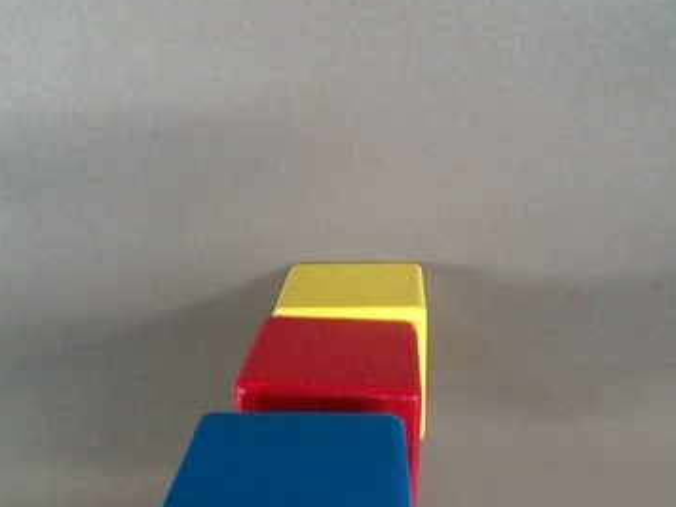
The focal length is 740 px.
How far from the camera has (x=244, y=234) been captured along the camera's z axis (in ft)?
0.908

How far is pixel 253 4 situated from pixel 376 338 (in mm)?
121

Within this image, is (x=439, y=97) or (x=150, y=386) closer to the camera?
(x=439, y=97)

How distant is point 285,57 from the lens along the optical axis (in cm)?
25.8

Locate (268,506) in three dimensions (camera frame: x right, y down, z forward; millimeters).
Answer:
(-13, 48, 135)

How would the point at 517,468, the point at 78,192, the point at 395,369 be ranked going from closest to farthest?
the point at 395,369 → the point at 78,192 → the point at 517,468

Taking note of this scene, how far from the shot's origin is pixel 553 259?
272 millimetres

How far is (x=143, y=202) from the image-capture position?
0.276m

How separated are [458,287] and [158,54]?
0.136 metres

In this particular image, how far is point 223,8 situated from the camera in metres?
0.255

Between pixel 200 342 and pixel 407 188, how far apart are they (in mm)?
101

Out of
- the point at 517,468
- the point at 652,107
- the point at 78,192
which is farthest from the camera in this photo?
the point at 517,468

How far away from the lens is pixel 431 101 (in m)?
0.259

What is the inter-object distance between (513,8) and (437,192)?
0.215 feet

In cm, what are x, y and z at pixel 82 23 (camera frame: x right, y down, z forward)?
(-8.8, -7.9, 25.9)

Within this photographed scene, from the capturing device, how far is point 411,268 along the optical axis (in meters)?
0.269

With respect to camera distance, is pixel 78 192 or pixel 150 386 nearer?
pixel 78 192

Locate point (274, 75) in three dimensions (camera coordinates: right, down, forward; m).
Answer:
(-0.022, -0.061, 0.260)

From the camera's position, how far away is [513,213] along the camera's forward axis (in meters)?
0.268

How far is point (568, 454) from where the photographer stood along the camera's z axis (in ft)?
0.965

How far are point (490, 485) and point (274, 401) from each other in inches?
5.83

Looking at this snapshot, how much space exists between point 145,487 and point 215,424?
172mm

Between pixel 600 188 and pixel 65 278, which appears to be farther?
pixel 65 278
